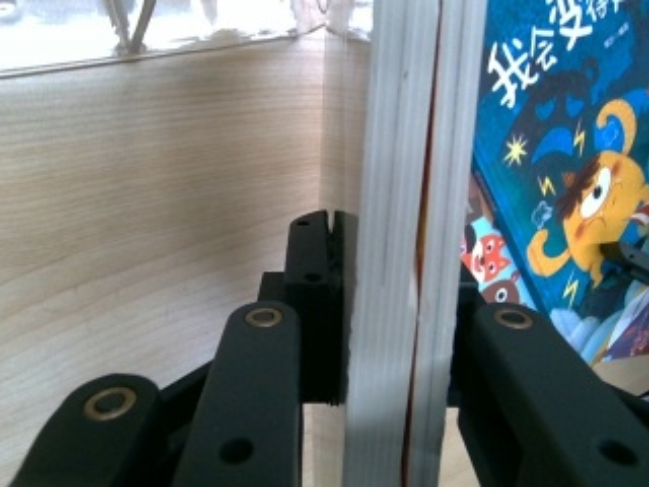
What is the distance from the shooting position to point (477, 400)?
0.249 ft

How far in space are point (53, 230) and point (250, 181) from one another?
8.8cm

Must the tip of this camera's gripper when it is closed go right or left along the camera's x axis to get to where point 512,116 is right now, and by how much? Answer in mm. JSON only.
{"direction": "right", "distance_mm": 95}

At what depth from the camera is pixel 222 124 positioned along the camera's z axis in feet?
0.668

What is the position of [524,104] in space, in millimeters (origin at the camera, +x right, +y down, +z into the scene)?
(110, -77, 244)

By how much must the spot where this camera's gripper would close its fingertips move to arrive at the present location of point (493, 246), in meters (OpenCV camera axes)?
(0.095, 0.000, 0.157)

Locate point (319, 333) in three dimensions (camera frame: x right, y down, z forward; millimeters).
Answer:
(-1, 17, 85)

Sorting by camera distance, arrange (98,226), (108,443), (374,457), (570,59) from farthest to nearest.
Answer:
1. (570,59)
2. (98,226)
3. (374,457)
4. (108,443)

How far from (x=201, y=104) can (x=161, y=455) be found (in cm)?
16.8

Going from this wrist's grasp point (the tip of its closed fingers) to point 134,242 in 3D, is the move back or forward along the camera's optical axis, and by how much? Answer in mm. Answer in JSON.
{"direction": "forward", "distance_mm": 87}

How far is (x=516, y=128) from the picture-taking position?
9.66 inches

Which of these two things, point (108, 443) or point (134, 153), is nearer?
point (108, 443)

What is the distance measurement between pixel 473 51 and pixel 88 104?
168 millimetres

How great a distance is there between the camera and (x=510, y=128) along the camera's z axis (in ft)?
0.799

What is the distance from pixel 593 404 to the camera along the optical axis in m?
0.056

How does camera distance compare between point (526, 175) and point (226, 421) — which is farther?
point (526, 175)

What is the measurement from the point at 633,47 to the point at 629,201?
0.100m

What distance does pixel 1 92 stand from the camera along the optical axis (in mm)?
165

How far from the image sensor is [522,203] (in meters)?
0.260

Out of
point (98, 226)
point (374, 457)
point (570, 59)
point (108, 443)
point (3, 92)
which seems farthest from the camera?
point (570, 59)

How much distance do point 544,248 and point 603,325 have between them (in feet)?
0.329

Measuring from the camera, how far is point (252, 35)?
7.91 inches

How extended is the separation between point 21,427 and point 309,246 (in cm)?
18.3

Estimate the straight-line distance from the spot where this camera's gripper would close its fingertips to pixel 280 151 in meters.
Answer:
0.121

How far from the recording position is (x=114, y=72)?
18.0 centimetres

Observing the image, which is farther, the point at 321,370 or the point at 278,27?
the point at 278,27

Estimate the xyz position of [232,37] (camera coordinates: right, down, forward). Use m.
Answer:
(-0.042, -0.093, 0.197)
